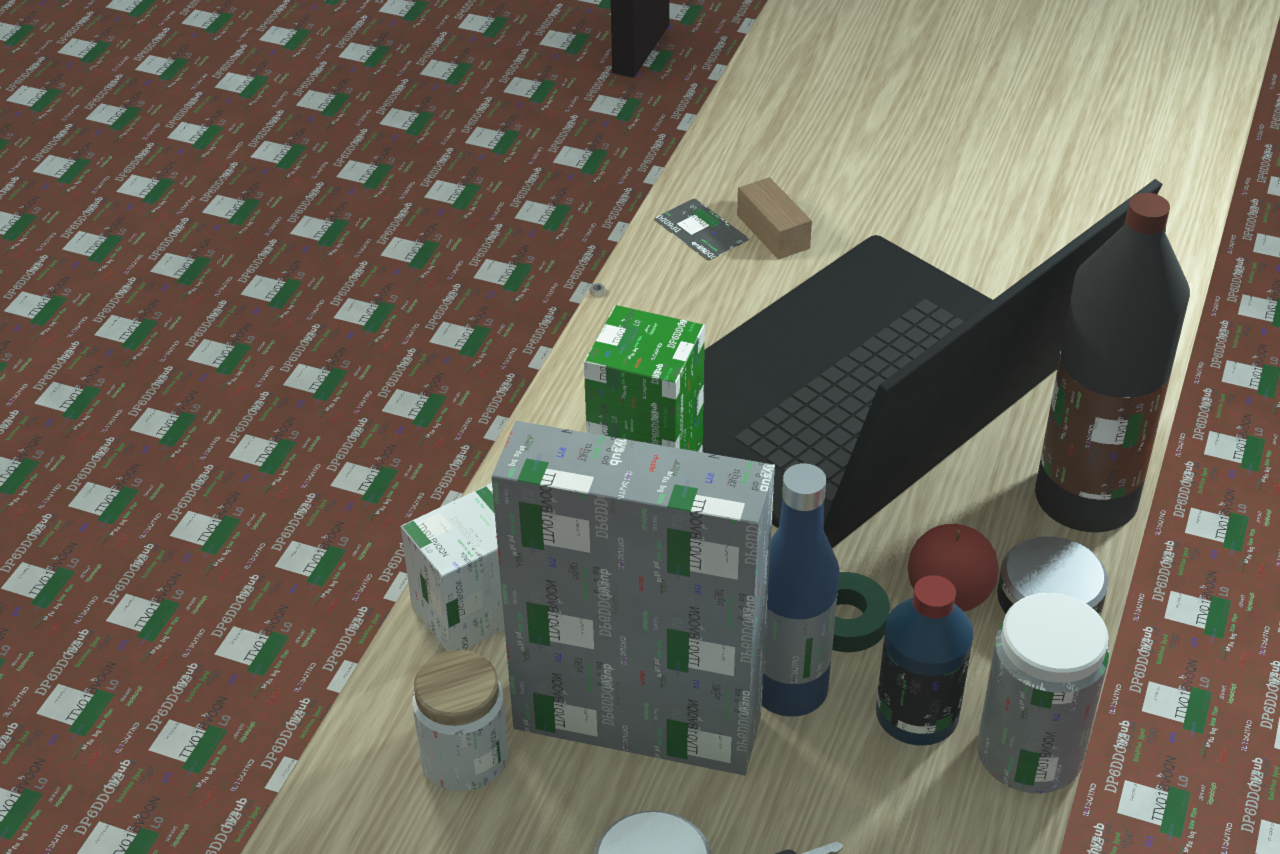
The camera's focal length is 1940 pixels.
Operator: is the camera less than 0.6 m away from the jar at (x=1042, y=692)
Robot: no
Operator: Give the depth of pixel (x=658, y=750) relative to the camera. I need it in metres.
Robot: ~1.46 m
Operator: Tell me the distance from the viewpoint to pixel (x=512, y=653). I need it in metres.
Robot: ~1.43 m
